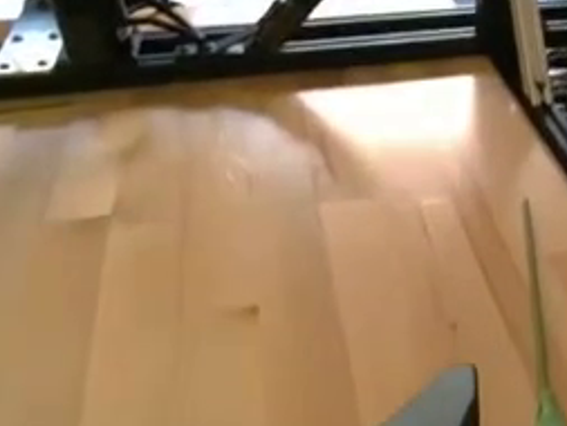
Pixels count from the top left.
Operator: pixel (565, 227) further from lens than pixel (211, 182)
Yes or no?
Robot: no
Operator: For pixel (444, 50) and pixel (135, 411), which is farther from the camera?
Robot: pixel (444, 50)
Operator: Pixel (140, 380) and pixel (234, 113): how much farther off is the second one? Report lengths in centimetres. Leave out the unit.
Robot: 24.5
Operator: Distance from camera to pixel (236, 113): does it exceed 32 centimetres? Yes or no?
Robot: yes
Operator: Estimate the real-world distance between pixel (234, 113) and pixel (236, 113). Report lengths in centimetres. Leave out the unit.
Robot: 0.2
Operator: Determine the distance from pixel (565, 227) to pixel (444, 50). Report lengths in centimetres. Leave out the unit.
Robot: 29.9
